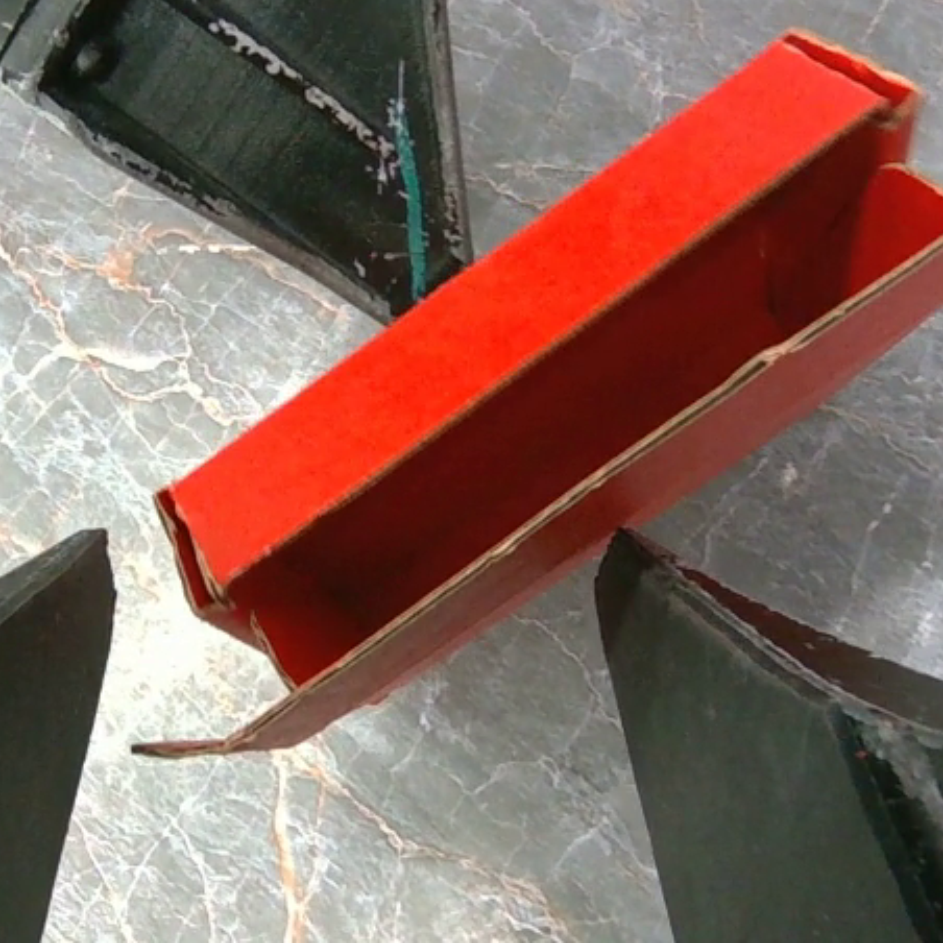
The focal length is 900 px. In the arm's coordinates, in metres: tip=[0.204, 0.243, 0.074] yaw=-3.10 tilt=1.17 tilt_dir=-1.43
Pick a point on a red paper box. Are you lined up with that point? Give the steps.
Red paper box: at (745, 259)
Where the gripper would land if lowered straight down: (353, 546)
Error right in the picture ≈ 0.067 m
Error up in the picture ≈ 0.045 m
Picture right, in the arm's axes = (cos(yaw), sin(yaw)) = (cos(-3.10), sin(-3.10)) = (-0.999, -0.042)
Picture up, in the arm's axes = (-sin(yaw), cos(yaw)) = (0.042, -0.999)
Move = error right × picture right + error up × picture up = 0.067 × (-0.999, -0.042) + 0.045 × (0.042, -0.999) = (-0.065, -0.048) m
New position = tip + move = (0.204, 0.243) + (-0.065, -0.048) = (0.139, 0.195) m
Length of the move = √((-0.065)² + (-0.048)²) = 0.081 m
Lined up (within 0.02 m)? 0.081 ≥ 0.02, so no
